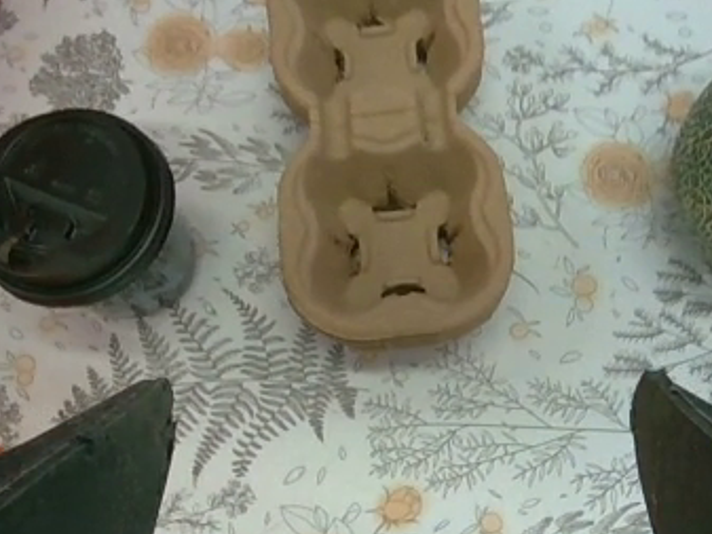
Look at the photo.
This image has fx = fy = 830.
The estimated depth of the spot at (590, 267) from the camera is 43.1 cm.
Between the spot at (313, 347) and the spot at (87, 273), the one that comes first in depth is the spot at (87, 273).
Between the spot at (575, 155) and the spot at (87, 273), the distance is 26.0 cm.
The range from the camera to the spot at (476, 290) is 37.1 cm.
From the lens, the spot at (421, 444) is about 41.4 cm away.
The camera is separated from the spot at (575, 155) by 45.0 cm.
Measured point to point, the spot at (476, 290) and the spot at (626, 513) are 13.7 cm apart.
